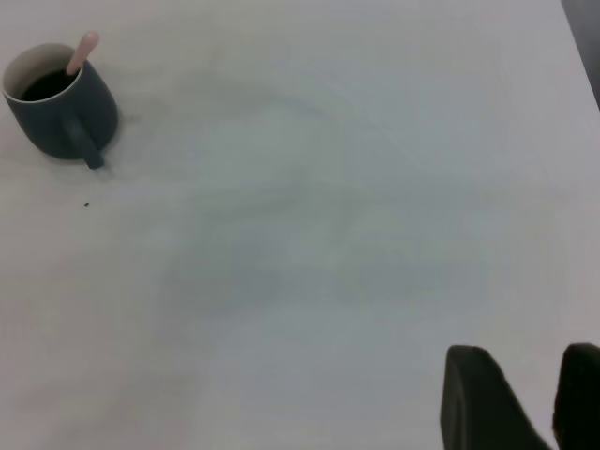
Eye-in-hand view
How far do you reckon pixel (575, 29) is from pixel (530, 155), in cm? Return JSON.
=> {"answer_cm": 34.7}
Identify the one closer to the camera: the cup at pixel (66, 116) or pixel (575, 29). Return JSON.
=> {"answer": "cup at pixel (66, 116)"}
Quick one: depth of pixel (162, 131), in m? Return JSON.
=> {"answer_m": 0.612}
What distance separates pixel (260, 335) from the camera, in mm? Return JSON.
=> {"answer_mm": 495}
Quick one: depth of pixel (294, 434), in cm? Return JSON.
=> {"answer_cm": 45.2}
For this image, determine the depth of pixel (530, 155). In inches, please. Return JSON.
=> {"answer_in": 22.8}
